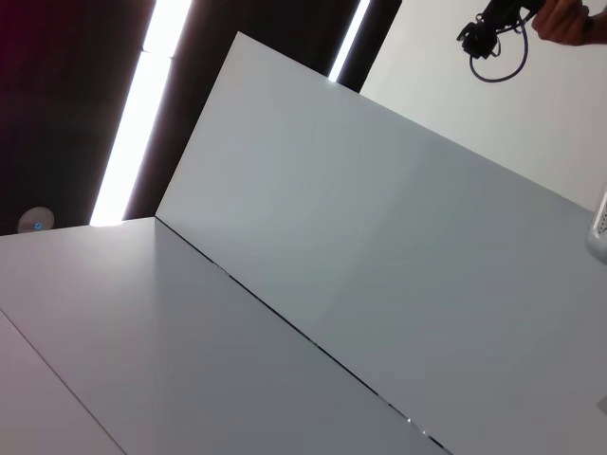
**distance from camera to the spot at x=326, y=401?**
87.4 centimeters

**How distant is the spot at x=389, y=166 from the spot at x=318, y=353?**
33.6 centimeters

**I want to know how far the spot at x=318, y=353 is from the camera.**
98.3 centimeters

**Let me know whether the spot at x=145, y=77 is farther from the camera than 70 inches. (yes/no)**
Yes

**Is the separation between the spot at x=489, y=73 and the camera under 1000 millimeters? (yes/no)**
No

